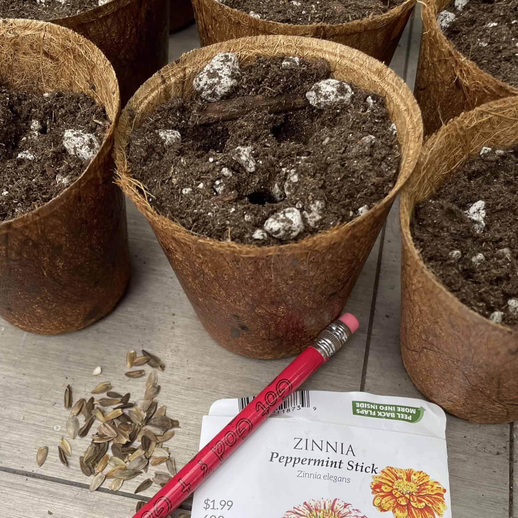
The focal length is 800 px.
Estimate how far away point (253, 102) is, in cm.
27.2
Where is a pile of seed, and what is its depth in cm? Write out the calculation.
Position in the image: (120, 430)
Edges: (93, 490), (153, 353)
Apparent span = √((153 − 93)² + (490 − 353)²) = 150 px
True span ≈ 5.4 cm
Distance from the camera = focal length × true span / apparent span = 800 × 5.4 / 150 = 28.8 cm
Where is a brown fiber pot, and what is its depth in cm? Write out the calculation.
Position in the image: (286, 272)
Edges: (250, 355), (298, 39)
Apparent span = √((298 − 250)² + (355 − 39)²) = 320 px
True span ≈ 10.5 cm
Distance from the camera = focal length × true span / apparent span = 800 × 10.5 / 320 = 26.2 cm
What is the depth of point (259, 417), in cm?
28.0
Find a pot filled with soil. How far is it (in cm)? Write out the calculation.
Position in the image: (268, 180)
Edges: (238, 350), (293, 39)
Apparent span = √((293 − 238)² + (350 − 39)²) = 316 px
True span ≈ 10.3 cm
Distance from the camera = focal length × true span / apparent span = 800 × 10.3 / 316 = 26.1 cm
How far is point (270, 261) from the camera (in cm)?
23.8
